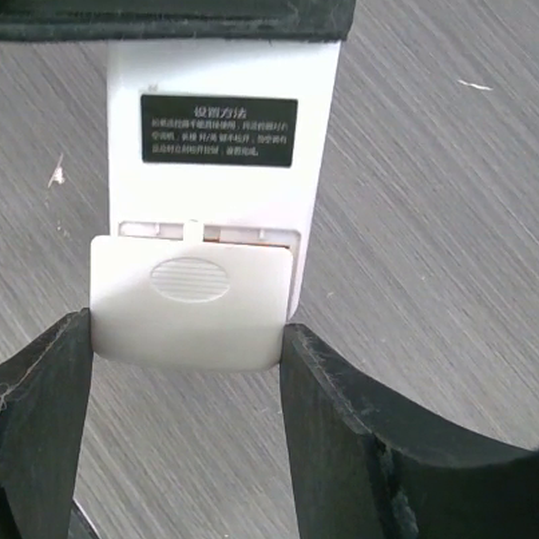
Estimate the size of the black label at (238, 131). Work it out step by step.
Actual span ≈ 3.4 cm
Edges: (142, 128), (293, 133)
Span in the image = √((293 - 142)² + (133 - 128)²) = 151 px
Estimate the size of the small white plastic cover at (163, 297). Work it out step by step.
Actual span ≈ 5.0 cm
Edges: (91, 294), (288, 304)
Span in the image = √((288 - 91)² + (304 - 294)²) = 197 px
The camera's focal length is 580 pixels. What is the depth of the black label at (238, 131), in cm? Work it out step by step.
Depth = focal length · actual span / span in the image = 580 · 3.4 / 151 = 13.1 cm
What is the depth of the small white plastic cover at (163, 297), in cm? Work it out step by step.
Depth = focal length · actual span / span in the image = 580 · 5.0 / 197 = 14.7 cm
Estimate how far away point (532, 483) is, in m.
0.044
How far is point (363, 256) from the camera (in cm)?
37.0
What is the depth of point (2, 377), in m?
0.101
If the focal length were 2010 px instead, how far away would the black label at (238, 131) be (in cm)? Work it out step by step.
Depth = focal length · actual span / span in the image = 2010 · 3.4 / 151 = 45.3 cm
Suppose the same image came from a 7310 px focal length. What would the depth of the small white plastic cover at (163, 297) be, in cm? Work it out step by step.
Depth = focal length · actual span / span in the image = 7310 · 5.0 / 197 = 185.5 cm
